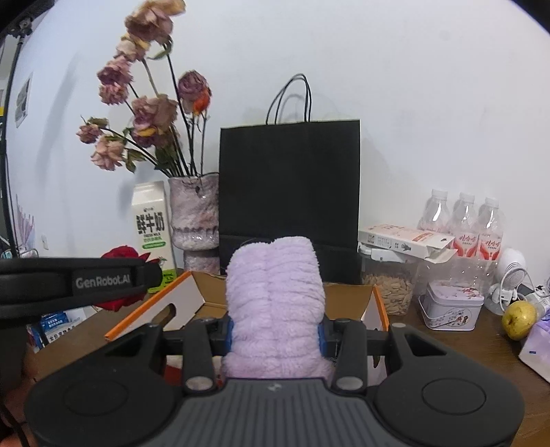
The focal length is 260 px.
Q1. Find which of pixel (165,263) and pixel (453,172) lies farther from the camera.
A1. pixel (165,263)

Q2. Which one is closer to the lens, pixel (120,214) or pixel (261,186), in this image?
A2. pixel (261,186)

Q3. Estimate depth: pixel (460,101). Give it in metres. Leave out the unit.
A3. 0.34

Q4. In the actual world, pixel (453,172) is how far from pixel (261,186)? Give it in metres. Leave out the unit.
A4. 0.37

